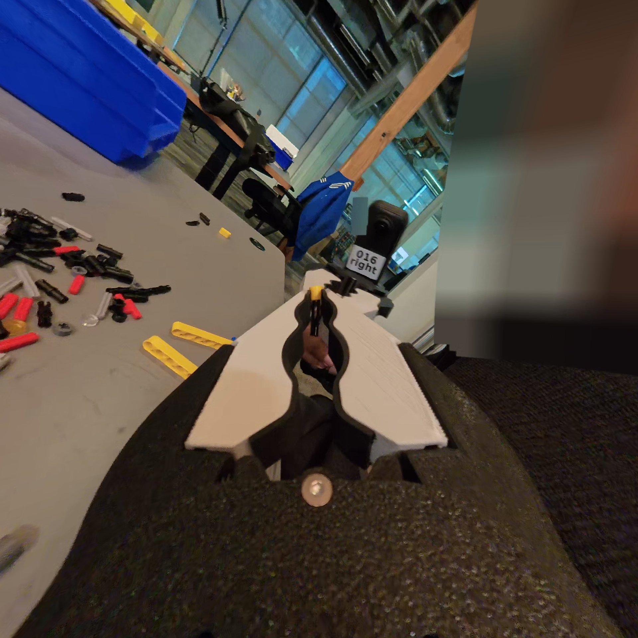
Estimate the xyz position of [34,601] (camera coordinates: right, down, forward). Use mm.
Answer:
(-87, 86, 82)

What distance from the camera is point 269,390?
78mm

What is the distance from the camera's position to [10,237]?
153 mm

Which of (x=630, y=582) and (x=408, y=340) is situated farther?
(x=408, y=340)

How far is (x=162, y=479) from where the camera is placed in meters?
0.057

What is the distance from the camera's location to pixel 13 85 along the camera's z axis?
26.2 cm

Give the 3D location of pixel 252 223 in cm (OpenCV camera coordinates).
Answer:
(-78.4, -112.2, 313.3)

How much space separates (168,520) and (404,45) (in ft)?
14.967

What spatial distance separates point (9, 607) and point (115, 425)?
2.41 inches

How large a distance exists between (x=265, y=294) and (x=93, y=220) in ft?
0.603

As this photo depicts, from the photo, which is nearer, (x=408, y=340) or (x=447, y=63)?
(x=447, y=63)

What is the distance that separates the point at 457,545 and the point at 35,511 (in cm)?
13.5

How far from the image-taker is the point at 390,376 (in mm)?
82

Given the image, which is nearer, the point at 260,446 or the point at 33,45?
the point at 260,446

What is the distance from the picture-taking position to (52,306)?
0.486ft

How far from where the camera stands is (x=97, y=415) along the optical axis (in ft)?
0.415

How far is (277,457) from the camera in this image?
0.244ft

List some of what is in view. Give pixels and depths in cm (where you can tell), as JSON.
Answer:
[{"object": "blue bin", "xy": [86, 86], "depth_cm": 27.0}, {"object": "black pin", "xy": [314, 319]}, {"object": "small yellow connector", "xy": [314, 292]}, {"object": "grey table", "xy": [207, 262], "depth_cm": 30.6}]
